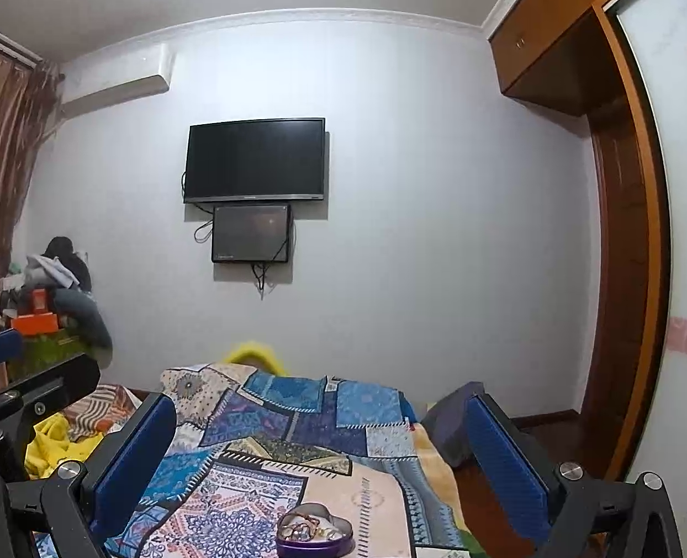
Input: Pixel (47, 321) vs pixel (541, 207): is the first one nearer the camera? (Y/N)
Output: Y
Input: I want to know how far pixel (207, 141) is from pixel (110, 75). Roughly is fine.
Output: 94 cm
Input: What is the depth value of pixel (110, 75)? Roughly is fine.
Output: 148 cm
